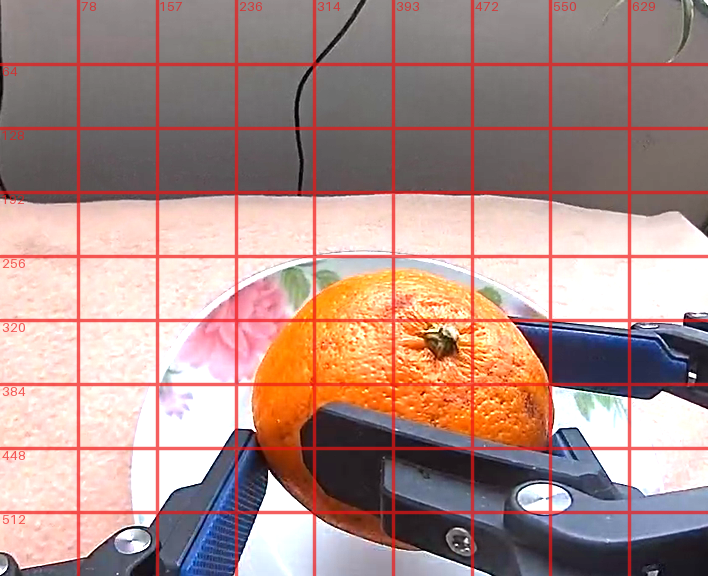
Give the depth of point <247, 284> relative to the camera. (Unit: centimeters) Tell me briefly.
Approximately 17.8 cm.
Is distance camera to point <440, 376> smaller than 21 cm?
yes
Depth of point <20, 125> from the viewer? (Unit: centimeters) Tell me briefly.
30.8 cm or so.
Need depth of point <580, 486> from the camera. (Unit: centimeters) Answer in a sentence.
It's 6.0 cm away.
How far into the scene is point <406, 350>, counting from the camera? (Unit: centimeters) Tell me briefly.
Roughly 10.0 cm.
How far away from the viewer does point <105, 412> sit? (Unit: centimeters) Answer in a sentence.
I'd estimate 16.3 cm.
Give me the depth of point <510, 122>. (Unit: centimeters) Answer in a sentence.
It's 44.7 cm away.
